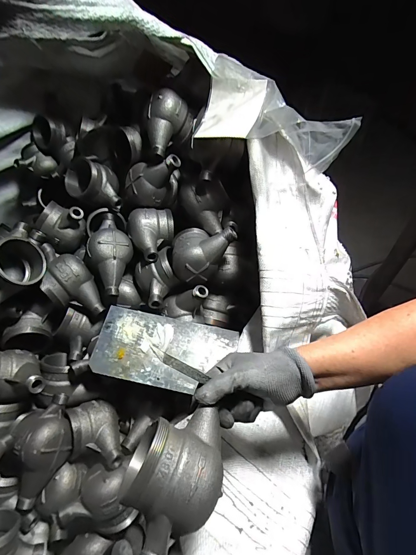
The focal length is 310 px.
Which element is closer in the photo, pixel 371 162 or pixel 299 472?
pixel 299 472

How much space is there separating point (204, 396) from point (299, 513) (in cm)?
21.5

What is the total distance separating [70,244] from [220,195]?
303mm

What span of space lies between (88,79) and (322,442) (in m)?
0.854

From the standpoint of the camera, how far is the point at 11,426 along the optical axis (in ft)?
1.646

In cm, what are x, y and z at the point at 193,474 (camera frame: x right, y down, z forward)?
(-1.3, 17.5, 27.6)

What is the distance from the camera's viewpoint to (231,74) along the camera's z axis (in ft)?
1.565

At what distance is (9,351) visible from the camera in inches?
20.58

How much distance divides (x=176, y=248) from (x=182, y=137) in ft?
0.669

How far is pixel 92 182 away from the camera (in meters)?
0.594

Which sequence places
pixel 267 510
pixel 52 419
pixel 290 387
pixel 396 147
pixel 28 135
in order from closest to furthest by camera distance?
pixel 290 387, pixel 267 510, pixel 52 419, pixel 28 135, pixel 396 147

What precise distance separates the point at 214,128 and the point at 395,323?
0.368 metres

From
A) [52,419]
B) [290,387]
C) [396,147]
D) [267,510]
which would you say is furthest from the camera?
[396,147]

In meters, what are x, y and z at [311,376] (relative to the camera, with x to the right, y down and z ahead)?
(0.117, 0.113, 0.354)

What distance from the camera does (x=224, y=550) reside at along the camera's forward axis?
0.364m

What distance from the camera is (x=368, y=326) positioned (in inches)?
14.68

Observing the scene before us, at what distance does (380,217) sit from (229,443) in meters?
1.449

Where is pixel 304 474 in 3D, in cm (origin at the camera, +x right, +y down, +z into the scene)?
(13.9, 28.3, 44.8)

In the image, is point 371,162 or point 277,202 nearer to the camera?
point 277,202

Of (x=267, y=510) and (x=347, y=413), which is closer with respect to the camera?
(x=267, y=510)

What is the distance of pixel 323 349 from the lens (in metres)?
0.360

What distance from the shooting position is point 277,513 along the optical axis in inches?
15.62

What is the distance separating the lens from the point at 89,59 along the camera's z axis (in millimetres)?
607
